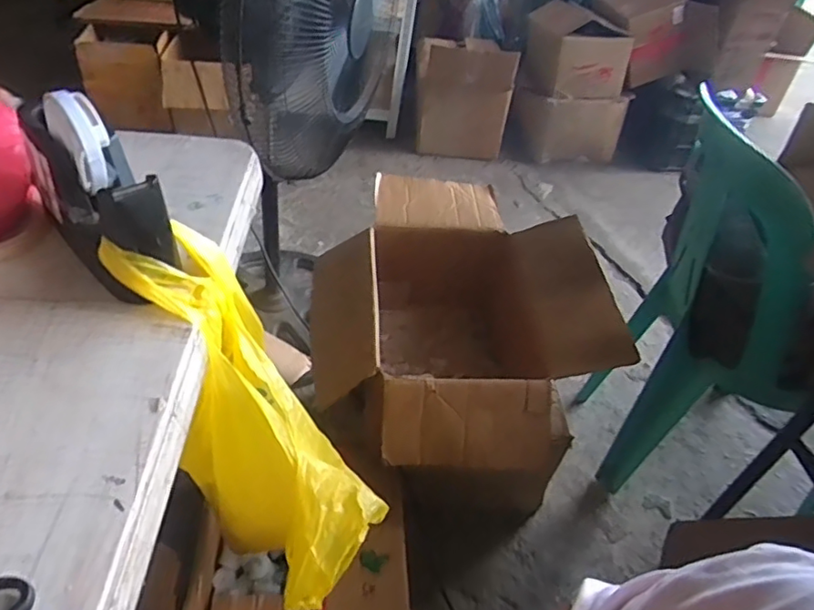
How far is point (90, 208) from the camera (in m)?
0.443
